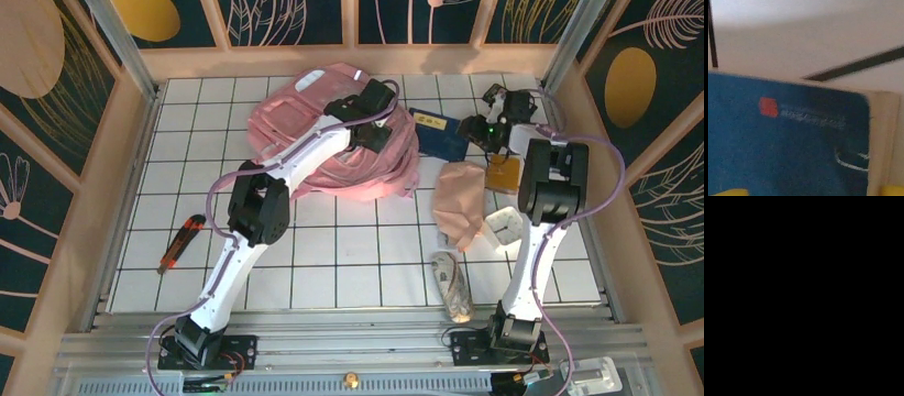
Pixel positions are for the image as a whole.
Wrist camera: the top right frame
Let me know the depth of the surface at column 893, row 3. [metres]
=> Roughly 0.098 m from the viewpoint.
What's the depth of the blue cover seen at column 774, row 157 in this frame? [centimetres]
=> That's 10.4 cm.
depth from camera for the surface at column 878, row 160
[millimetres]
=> It's about 89 mm away.
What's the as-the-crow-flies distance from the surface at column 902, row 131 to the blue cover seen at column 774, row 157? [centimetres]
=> It comes to 4.1 cm.
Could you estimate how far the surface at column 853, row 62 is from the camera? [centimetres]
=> Close to 10.5 cm.
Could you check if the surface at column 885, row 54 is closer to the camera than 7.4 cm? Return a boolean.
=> false
